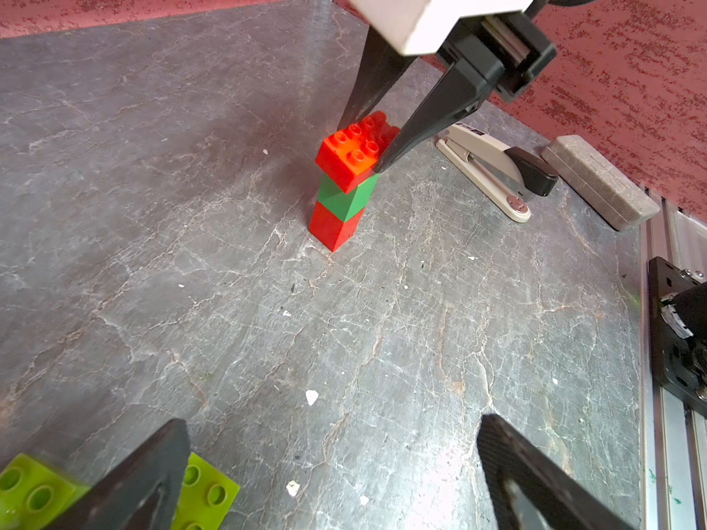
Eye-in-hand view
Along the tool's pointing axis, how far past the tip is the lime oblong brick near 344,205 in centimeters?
16.5 cm.

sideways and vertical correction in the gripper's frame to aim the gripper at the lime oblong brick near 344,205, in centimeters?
Right: 0.8 cm and up: 2.0 cm.

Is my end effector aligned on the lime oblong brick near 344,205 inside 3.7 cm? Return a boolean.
True

